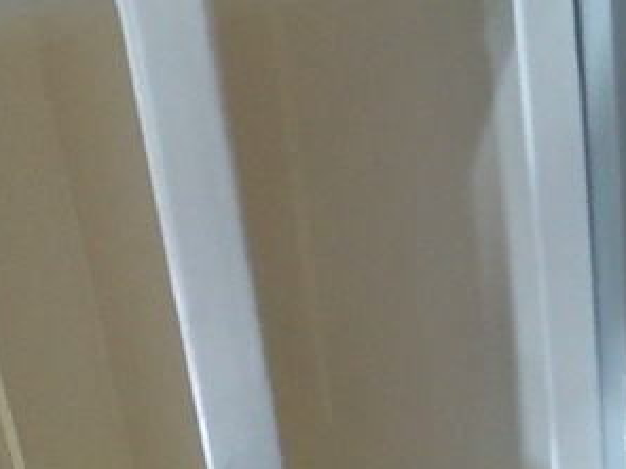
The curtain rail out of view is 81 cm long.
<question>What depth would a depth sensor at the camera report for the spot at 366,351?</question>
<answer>25.8 cm</answer>
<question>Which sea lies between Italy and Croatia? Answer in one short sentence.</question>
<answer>The Adriatic Sea lies between Italy and Croatia.</answer>
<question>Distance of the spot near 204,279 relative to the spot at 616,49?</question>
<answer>8.6 cm</answer>
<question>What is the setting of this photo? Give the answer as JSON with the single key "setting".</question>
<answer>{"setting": "unclear, a blurry close-up of flat panels and long pale bars"}</answer>
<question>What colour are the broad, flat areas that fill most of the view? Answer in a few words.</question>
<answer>Tan or brown</answer>
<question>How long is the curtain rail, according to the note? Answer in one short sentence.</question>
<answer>The curtain rail is 81 cm long.</answer>
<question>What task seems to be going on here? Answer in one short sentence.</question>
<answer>It isn't clear what the task is, as nothing is seen being held or moved.</answer>
